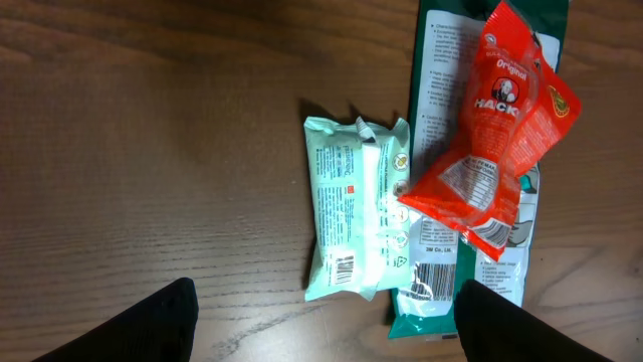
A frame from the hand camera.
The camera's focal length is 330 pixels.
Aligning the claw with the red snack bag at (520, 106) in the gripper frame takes 5.1 inches right and 0.9 inches up.
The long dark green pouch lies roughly 7.9 inches from the fingertips.
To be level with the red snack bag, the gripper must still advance 5.6 inches.
